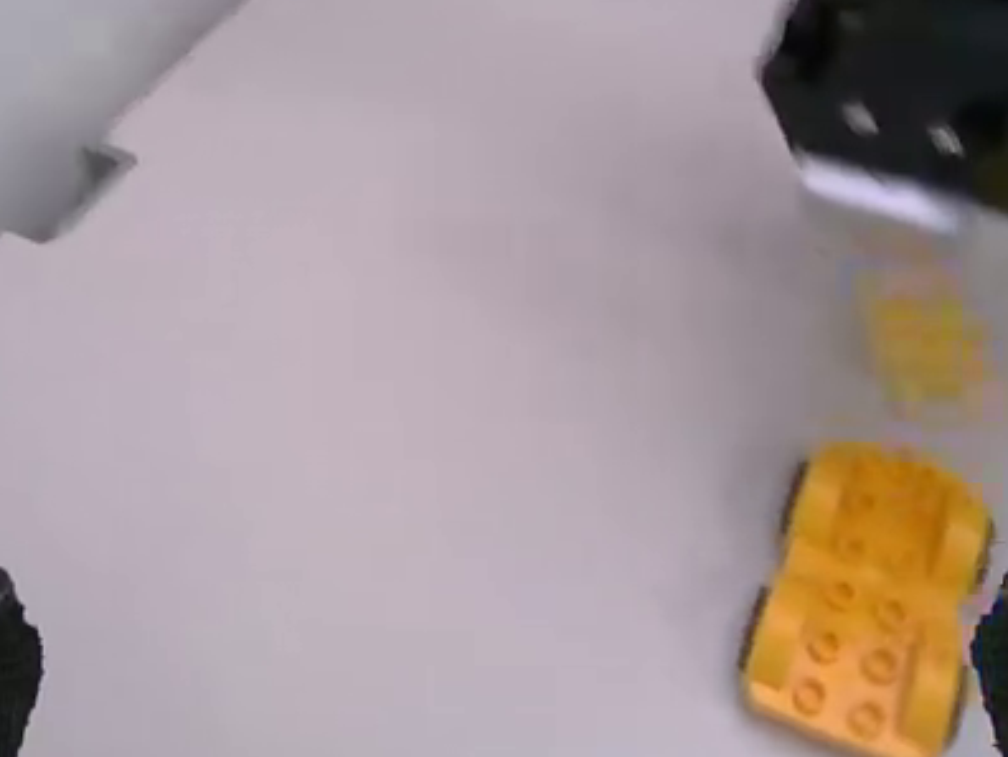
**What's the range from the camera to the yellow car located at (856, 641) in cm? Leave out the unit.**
29.0

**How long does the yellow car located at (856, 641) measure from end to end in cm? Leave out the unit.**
9.6

